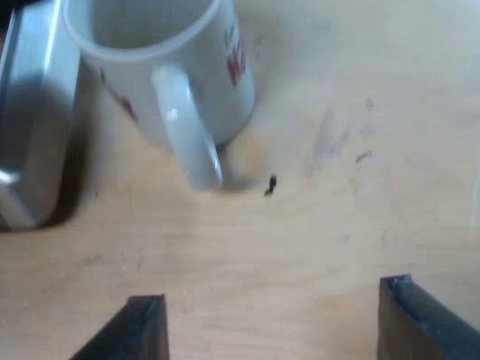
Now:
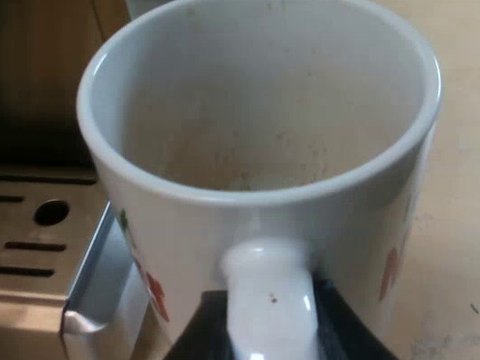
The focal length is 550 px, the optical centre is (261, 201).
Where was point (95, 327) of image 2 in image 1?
[11, 178]
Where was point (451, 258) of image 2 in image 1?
[349, 59]
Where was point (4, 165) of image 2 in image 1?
out of view
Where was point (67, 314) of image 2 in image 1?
out of view
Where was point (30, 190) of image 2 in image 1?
out of view
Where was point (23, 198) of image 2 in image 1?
out of view
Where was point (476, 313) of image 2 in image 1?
[371, 107]
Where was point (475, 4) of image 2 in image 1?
out of view
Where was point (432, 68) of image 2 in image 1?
out of view
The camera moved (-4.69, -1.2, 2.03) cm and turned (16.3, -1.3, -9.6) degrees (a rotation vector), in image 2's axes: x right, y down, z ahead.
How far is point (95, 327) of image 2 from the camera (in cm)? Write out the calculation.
In image 1: (11, 178)
Lens distortion: small
Without the rotation = (11, 178) rotated by (-16.3, 1.3, 9.6) degrees = (16, 294)
Parallax in x = 16 − 95 = -79 px
Pixels from centre = 16 − 261 = -245 px
Depth = (focal length × move right − pixels from centre × move ahead) ÷ parallax = (550 × (-4.69) − (-245) × 2.03) ÷ (-79) = (-2579.5 − (-497.35)) ÷ (-79) = -2082.15 ÷ (-79) = 26.4 cm
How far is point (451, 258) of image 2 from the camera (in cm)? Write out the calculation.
In image 1: (349, 59)
Lens distortion: small
Without the rotation = (349, 59) rotated by (-16.3, 1.3, 9.6) degrees = (368, 235)
Parallax in x = 368 − 451 = -83 px
Pixels from centre = 368 − 261 = 107 px
Depth = (focal length × move right − pixels from centre × move ahead) ÷ parallax = (550 × (-4.69) − 107 × 2.03) ÷ (-83) = (-2579.5 − 217.21) ÷ (-83) = -2796.71 ÷ (-83) = 33.7 cm
